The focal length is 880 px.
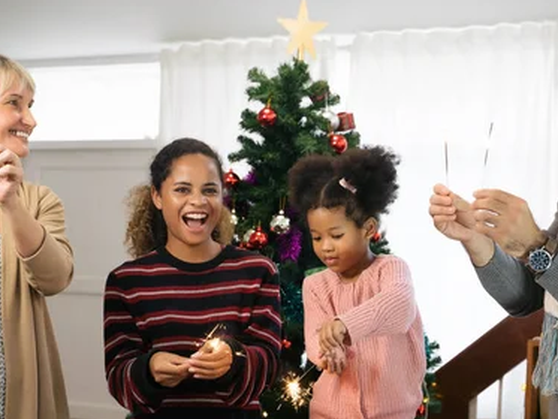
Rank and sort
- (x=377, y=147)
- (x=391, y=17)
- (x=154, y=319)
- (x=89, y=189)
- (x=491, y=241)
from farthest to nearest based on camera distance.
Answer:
(x=89, y=189) → (x=391, y=17) → (x=377, y=147) → (x=154, y=319) → (x=491, y=241)

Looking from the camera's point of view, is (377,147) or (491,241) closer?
(491,241)

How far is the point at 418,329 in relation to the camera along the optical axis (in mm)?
2270

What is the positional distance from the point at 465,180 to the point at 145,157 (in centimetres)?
204

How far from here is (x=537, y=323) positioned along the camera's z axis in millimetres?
3800

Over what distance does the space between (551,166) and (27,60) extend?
3.55 meters

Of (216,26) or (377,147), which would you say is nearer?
(377,147)

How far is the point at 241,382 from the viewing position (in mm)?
1998

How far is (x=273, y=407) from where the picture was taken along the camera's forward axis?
10.1ft

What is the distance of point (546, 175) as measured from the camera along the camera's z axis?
16.1ft

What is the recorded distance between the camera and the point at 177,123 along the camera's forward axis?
219 inches

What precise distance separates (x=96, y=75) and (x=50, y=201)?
4263mm

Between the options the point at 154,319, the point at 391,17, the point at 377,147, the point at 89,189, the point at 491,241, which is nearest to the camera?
the point at 491,241

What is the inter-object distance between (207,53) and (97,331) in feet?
6.28

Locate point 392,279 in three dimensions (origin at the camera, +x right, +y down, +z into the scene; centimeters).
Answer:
(28, 17, 218)

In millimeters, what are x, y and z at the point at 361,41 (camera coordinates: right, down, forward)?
(485, -993, 5222)

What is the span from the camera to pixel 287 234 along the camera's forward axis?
318 centimetres

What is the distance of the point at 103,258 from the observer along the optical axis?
18.9 feet

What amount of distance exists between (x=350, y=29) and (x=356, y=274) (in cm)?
313

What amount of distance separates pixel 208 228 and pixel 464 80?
3.26 m

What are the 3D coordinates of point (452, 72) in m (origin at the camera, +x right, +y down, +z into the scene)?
(1.00, -0.79, 5.11)

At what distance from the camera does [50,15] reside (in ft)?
16.3

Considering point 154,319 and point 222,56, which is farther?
point 222,56
